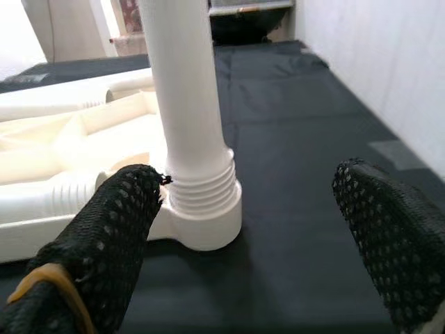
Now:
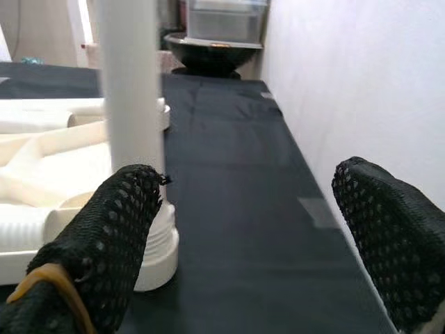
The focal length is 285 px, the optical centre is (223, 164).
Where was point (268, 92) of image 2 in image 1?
[306, 48]
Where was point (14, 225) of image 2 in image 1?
[65, 189]
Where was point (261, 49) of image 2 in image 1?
[292, 7]
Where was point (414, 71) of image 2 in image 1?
out of view
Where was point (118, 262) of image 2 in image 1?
on the gripper
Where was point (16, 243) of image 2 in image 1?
[69, 205]
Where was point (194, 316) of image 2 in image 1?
[273, 273]
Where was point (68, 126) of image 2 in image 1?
[107, 101]
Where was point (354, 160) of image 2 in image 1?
on the gripper
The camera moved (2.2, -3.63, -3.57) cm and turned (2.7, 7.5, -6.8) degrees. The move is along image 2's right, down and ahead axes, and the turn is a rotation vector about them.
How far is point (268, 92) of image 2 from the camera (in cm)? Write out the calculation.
Same point in image 1: (306, 48)
Lens distortion: small
Corrected for the turn = (306, 48) rotated by (-2.7, -7.5, 6.8) degrees = (277, 75)
Shift in y = 75 - 92 = -17 px
Pixels from centre = 75 - 164 = -89 px
Depth = (focal length × move down - pixels from centre × move ahead) / shift = (285 × (-3.63) - (-89) × (-3.57)) / (-17) = (-1034.55 - 317.73) / (-17) = -1352.28 / (-17) = 79.5 cm
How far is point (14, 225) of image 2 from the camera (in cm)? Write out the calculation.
Same point in image 1: (65, 189)
Lens distortion: small
Corrected for the turn = (65, 189) rotated by (-2.7, -7.5, 6.8) degrees = (8, 182)
Shift in y = 182 - 225 = -43 px
Pixels from centre = 182 - 164 = 18 px
Depth = (focal length × move down - pixels from centre × move ahead) / shift = (285 × (-3.63) - 18 × (-3.57)) / (-43) = (-1034.55 - (-64.26)) / (-43) = -970.29 / (-43) = 22.6 cm
